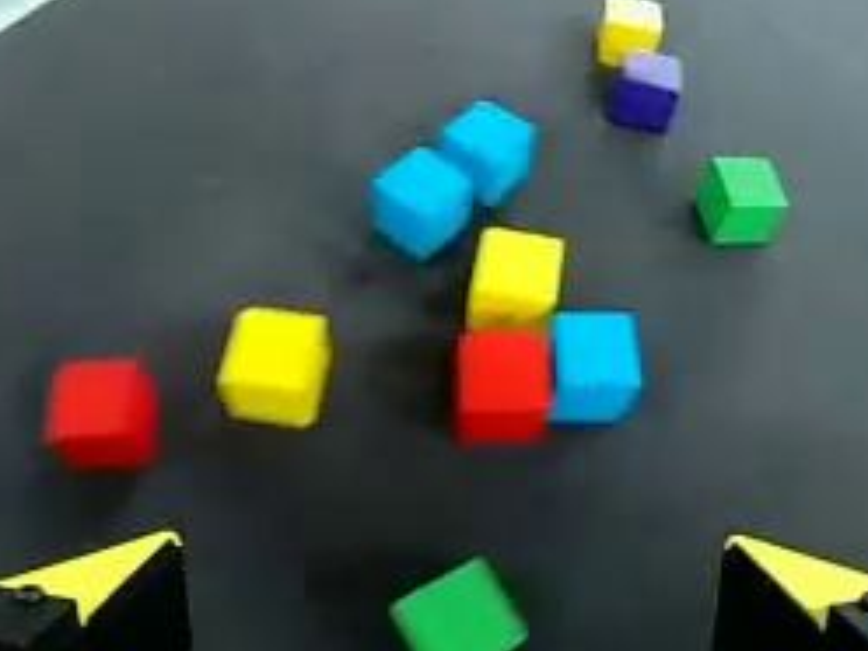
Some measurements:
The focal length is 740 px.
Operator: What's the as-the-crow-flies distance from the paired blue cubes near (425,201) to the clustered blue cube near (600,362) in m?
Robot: 0.097 m
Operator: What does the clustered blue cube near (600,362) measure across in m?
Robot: 0.032 m
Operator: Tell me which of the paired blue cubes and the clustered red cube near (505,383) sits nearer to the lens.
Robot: The clustered red cube
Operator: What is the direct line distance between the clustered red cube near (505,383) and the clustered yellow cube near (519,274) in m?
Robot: 0.047 m
